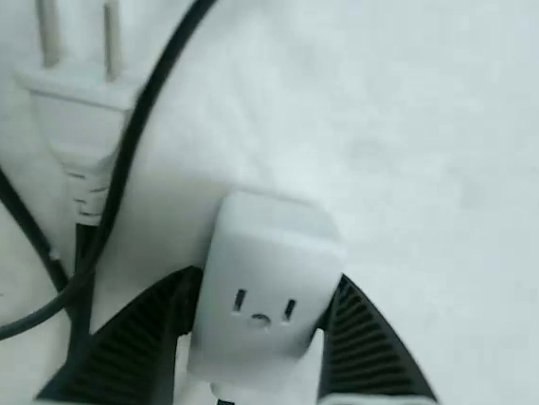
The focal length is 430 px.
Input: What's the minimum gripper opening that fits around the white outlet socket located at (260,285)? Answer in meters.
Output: 0.033 meters
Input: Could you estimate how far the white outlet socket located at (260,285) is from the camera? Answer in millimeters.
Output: 112 millimeters
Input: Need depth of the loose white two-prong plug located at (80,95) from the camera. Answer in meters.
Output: 0.108 meters
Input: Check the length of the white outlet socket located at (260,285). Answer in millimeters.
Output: 57 millimeters
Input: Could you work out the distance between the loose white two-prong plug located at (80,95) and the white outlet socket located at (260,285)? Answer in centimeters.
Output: 6.6 centimeters
